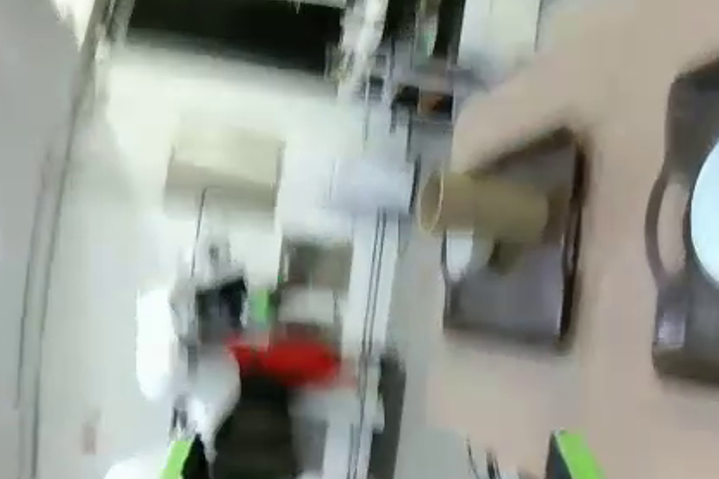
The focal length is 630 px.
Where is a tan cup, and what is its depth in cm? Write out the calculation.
Location: (504, 211)
Edge pixels: (419, 200), (546, 215)
Apparent size = √((546 − 419)² + (215 − 200)²) = 128 px
True size ≈ 17.1 cm
Depth = focal length × true size / apparent size = 630 × 17.1 / 128 = 84.2 cm
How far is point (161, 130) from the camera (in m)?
3.938
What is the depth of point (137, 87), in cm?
386.9
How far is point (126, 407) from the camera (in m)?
3.874
